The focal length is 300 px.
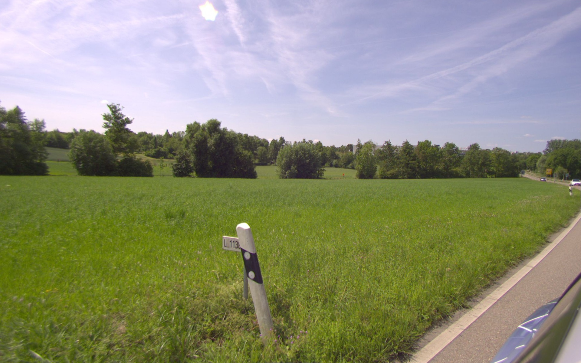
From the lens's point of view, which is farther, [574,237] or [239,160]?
[239,160]

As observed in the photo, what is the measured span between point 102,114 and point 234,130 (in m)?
27.0

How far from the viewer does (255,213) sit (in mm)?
8764

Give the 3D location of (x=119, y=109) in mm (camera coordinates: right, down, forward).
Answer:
(-32889, -12908, 59191)

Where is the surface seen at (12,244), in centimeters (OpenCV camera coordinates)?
(-459, 107, 502)

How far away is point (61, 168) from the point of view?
3068 inches

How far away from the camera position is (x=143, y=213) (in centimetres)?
895

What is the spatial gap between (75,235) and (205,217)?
9.29 feet

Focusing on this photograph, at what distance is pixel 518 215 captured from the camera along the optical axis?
34.7ft

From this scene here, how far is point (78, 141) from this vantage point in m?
55.1

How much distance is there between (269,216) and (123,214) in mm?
3977

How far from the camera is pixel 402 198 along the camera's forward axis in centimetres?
1483

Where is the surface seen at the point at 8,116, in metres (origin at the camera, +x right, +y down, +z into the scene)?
(-47.45, -10.10, 51.20)

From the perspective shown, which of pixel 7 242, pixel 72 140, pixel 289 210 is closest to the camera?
pixel 7 242

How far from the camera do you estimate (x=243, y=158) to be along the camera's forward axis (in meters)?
76.2

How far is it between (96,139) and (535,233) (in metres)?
64.7

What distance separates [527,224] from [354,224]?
504cm

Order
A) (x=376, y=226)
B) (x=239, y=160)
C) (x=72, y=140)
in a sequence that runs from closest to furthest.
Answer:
(x=376, y=226) → (x=72, y=140) → (x=239, y=160)

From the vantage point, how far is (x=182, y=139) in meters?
70.2

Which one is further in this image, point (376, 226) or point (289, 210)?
point (289, 210)

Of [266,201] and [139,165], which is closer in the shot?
[266,201]

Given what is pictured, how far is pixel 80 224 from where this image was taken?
6.72 m

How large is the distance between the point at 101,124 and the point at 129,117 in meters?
5.43
